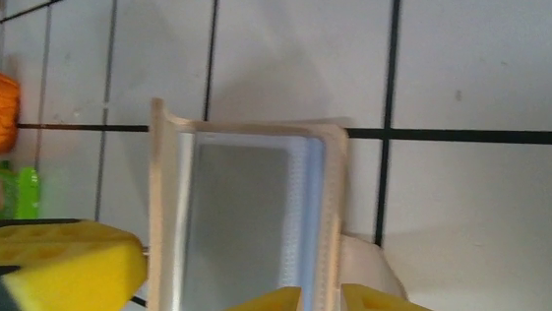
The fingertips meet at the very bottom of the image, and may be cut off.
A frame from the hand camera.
- What is the lateral distance, with direction, from the gripper tips to the small green packet seen at (18, 188)? Reply in plain English.
- The lateral shift required before the jaws line up with the small green packet seen at (18, 188) is 0.225 metres left.
- Along the gripper's pointing direction, would the small green packet seen at (18, 188) lie beyond a 0.4 metres advance?
- no
